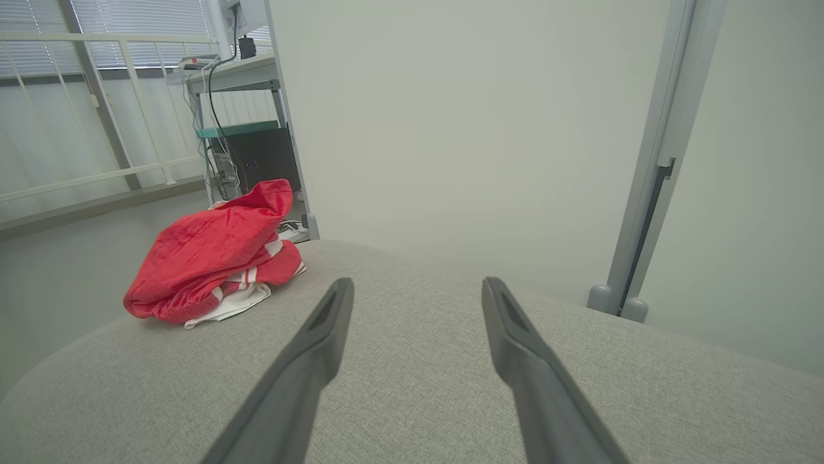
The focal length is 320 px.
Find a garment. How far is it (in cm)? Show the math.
Position in the image: (219, 252)
Endpoints: (194, 215), (227, 296)
Apparent size = sqrt((227 - 194)**2 + (296 - 215)**2) = 87 px
Physical size ~ 11.3 cm
Depth = focal length * physical size / apparent size = 320 * 11.3 / 87 = 41.6 cm
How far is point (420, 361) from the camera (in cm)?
30.5
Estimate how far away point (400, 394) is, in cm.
27.2
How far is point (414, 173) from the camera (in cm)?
83.3
